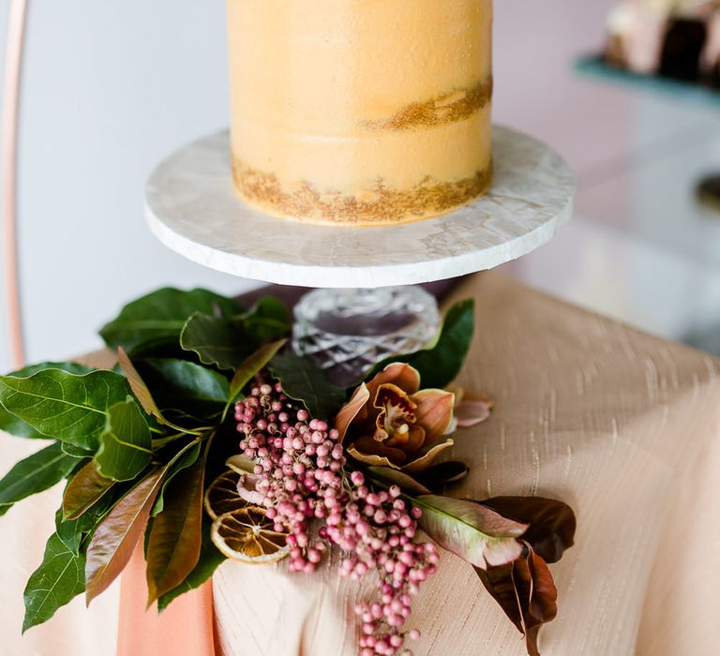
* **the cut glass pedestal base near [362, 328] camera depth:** 36.1 inches
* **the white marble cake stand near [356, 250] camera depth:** 30.0 inches
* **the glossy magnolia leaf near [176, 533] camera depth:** 28.1 inches
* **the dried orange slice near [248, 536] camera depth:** 29.0 inches
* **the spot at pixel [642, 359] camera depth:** 38.0 inches
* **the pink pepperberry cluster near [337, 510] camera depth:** 28.3 inches
